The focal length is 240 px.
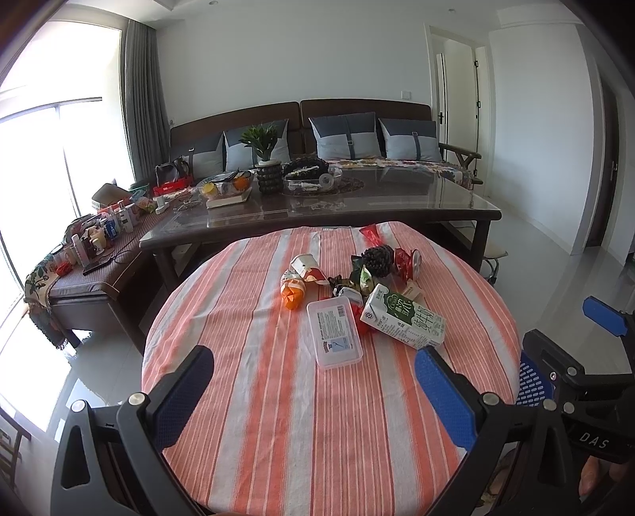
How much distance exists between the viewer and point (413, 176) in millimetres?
1040

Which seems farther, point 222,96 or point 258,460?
point 222,96

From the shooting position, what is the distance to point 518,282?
1051 mm

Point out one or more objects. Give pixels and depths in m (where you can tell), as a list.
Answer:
- clear plastic box (334, 332)
- paper cup (308, 266): 0.434 m
- round striped cloth (278, 397): 0.271 m
- long dark glass-topped table (397, 199)
- orange wrapper (293, 293): 0.399 m
- green-and-white milk carton (403, 316): 0.297 m

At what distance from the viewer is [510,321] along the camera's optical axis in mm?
312

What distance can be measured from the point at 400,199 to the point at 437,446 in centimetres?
73.8

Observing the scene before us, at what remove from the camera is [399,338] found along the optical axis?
0.308 m

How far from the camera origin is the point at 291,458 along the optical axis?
0.205 m

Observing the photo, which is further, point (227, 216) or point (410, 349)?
point (227, 216)

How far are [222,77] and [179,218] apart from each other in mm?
1803

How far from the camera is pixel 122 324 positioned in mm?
750

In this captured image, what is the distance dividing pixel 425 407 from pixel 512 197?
2.833 m

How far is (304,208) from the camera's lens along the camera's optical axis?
0.730 m

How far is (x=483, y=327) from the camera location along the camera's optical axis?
315 mm

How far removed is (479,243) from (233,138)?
1948mm

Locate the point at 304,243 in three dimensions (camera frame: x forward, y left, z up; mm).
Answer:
(590, 21, 75)

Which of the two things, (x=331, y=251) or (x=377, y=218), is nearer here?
(x=331, y=251)

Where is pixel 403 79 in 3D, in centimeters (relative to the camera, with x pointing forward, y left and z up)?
(165.0, -85.6, 184.9)
